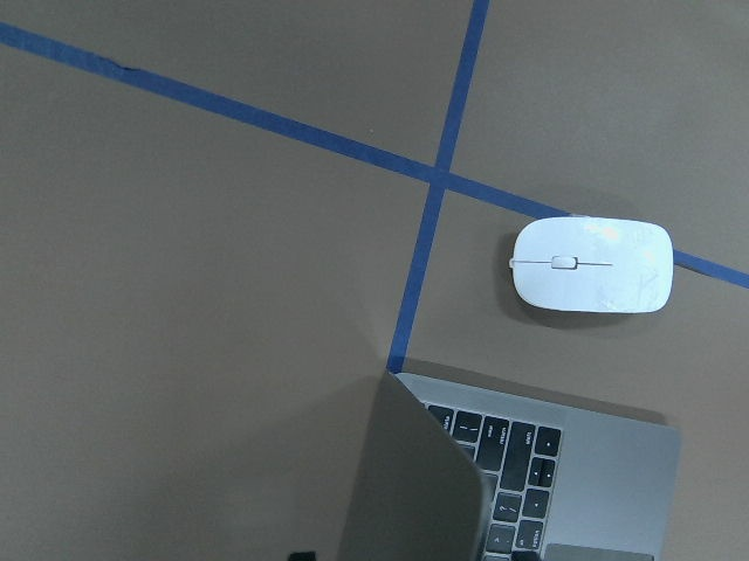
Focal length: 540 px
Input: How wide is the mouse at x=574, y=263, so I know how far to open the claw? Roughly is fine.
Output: 6 centimetres
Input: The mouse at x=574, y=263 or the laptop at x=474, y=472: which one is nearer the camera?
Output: the laptop
